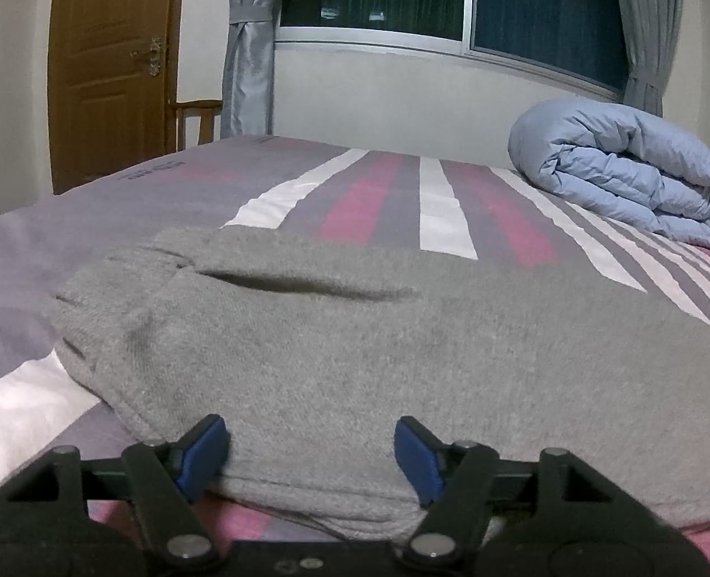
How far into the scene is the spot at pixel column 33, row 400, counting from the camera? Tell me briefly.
It's roughly 0.15 m from the lens.

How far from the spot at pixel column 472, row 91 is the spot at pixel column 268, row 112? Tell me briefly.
They're about 0.83 m apart.

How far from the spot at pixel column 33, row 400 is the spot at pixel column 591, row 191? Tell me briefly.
My estimate is 0.95 m.

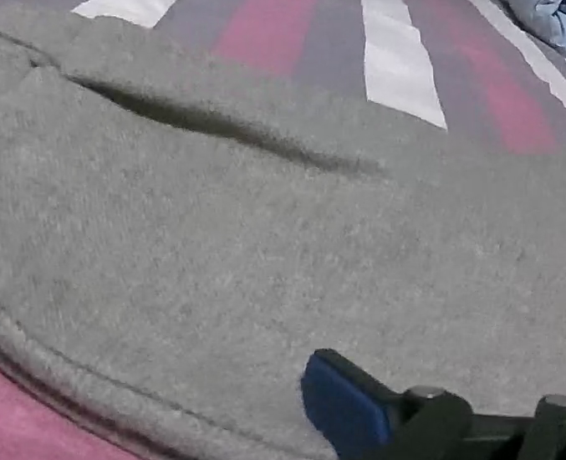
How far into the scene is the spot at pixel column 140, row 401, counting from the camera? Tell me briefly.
It's roughly 0.14 m from the lens.

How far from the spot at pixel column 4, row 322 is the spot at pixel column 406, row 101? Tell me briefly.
They're about 0.32 m apart.

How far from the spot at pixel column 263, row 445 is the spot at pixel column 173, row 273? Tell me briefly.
My estimate is 0.06 m.

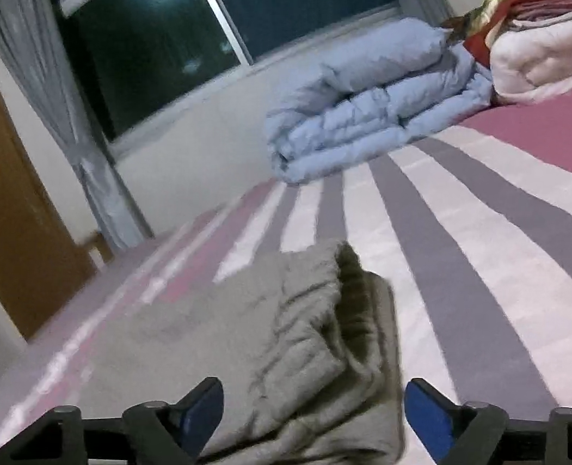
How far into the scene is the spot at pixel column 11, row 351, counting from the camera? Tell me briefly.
It's roughly 2.04 m from the lens.

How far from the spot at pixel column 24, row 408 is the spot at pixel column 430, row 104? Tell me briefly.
They're about 1.02 m apart.

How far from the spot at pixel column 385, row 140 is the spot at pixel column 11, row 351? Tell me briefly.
My estimate is 2.44 m.

